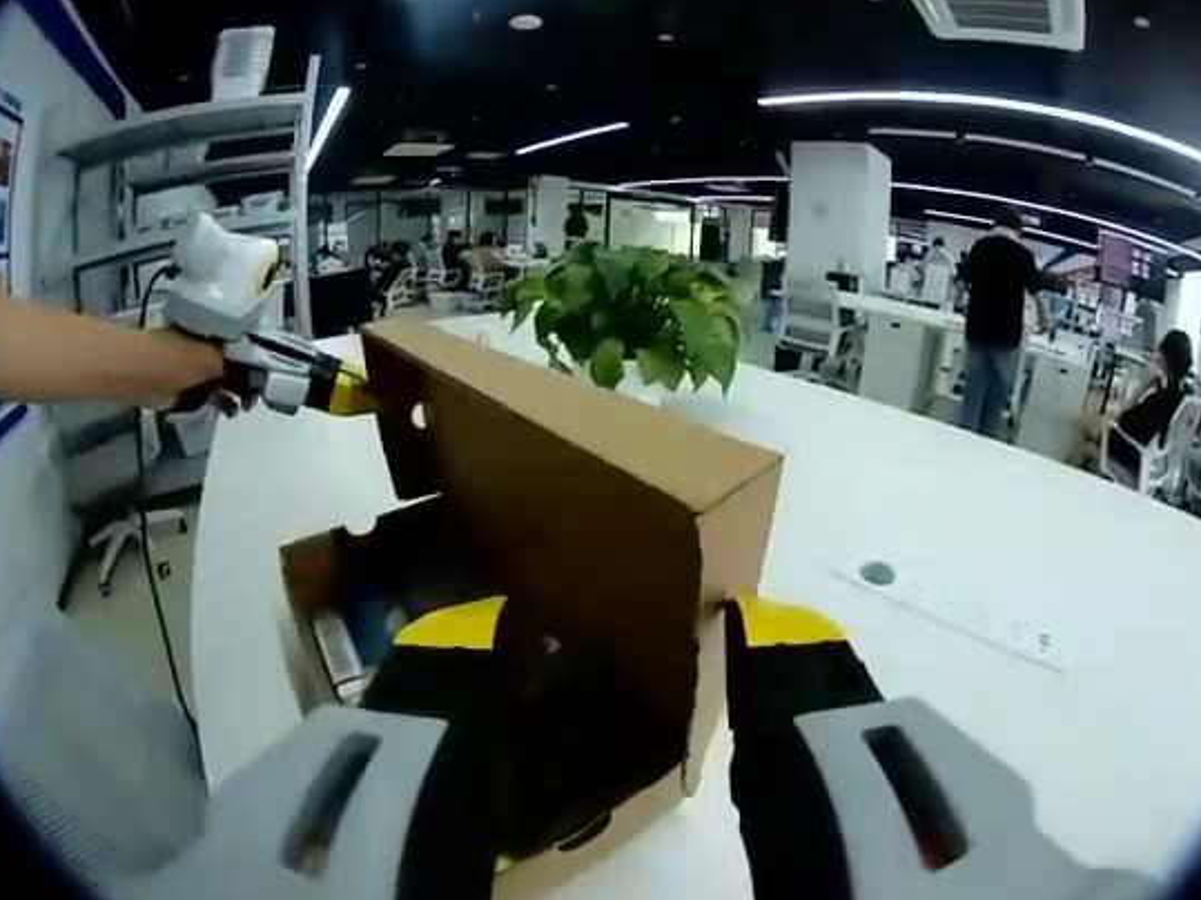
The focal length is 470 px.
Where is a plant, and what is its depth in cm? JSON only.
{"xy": [647, 306], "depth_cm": 62.9}
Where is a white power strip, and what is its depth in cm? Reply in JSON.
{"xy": [954, 611], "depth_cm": 33.5}
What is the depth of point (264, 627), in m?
0.293
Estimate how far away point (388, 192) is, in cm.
544.8
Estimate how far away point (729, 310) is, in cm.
67.1
